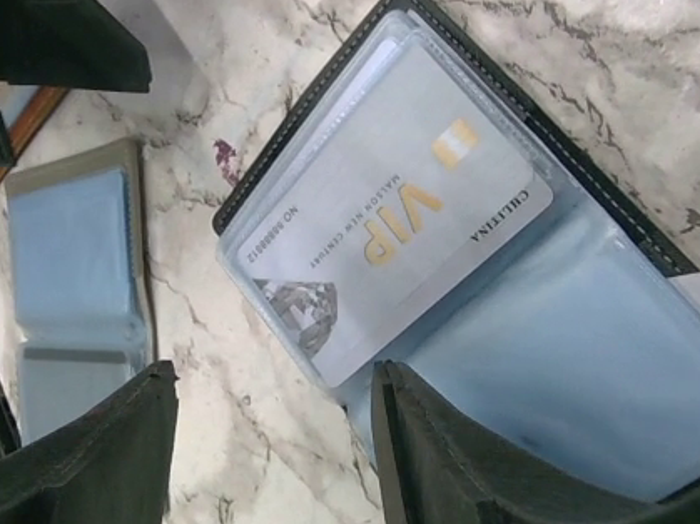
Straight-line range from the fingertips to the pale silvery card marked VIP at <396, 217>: 5.7 centimetres.
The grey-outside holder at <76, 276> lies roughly 17.1 centimetres from the fingertips.
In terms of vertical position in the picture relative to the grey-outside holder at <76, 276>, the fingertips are further down.
